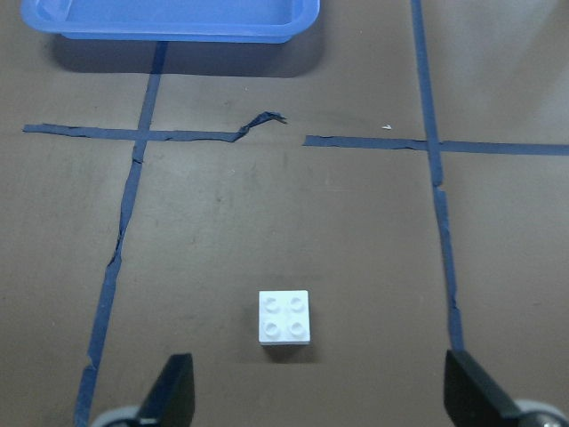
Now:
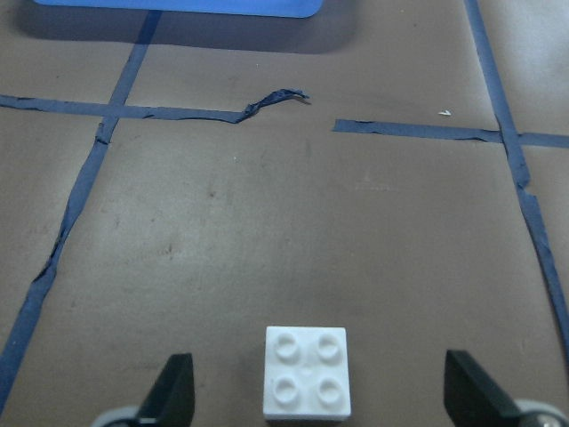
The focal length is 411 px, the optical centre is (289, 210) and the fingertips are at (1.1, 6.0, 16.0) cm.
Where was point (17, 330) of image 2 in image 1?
[103, 298]
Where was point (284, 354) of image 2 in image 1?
[270, 308]
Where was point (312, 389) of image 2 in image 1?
[287, 327]
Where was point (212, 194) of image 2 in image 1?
[219, 199]
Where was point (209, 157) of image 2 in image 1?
[215, 170]
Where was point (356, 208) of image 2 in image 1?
[319, 206]
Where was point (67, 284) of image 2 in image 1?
[129, 267]
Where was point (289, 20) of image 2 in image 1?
[268, 46]
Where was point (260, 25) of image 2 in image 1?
[246, 51]
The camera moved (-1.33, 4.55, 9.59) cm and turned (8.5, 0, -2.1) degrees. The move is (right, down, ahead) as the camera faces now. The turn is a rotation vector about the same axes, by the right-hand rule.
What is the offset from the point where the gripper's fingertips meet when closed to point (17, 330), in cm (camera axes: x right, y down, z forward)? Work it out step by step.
In image 1: (103, 298)
Lens distortion: small
Without the rotation = (103, 298) rotated by (-8.5, 0, 2.1) degrees = (91, 357)
Shift in x = 91 − 17 = 74 px
Pixels from centre = 91 − 289 = -198 px
Depth = (focal length × move right − pixels from centre × move ahead) ÷ shift = (411 × (-1.33) − (-198) × 9.59) ÷ 74 = (-546.63 − (-1898.82)) ÷ 74 = 1352.19 ÷ 74 = 18.3 cm
Right of the camera = (x − centre x) × depth ÷ focal length = (17 − 289) × 18.3 ÷ 411 = -12.1 cm
Down from the camera = (y − centre y) × depth ÷ focal length = (330 − 210) × 18.3 ÷ 411 = 5.3 cm
Offset = (right, down, depth) − fingertips = (-12.1, 5.3, 18.3) − (1.1, 6.0, 16.0) = (-13.2, -0.7, 2.3) cm
Between the fingers? no
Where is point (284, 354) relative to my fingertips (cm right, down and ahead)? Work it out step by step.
In image 1: (270, 308)
Lens distortion: small
Without the rotation = (270, 308) rotated by (-8.5, 0, 2.1) degrees = (264, 374)
Shift in x = 264 − 284 = -20 px
Pixels from centre = 264 − 289 = -25 px
Depth = (focal length × move right − pixels from centre × move ahead) ÷ shift = (411 × (-1.33) − (-25) × 9.59) ÷ (-20) = (-546.63 − (-239.75)) ÷ (-20) = -306.88 ÷ (-20) = 15.3 cm
Right of the camera = (x − centre x) × depth ÷ focal length = (284 − 289) × 15.3 ÷ 411 = -0.2 cm
Down from the camera = (y − centre y) × depth ÷ focal length = (354 − 210) × 15.3 ÷ 411 = 5.4 cm
Offset = (right, down, depth) − fingertips = (-0.2, 5.4, 15.3) − (1.1, 6.0, 16.0) = (-1.3, -0.6, -0.7) cm
Between the fingers? yes
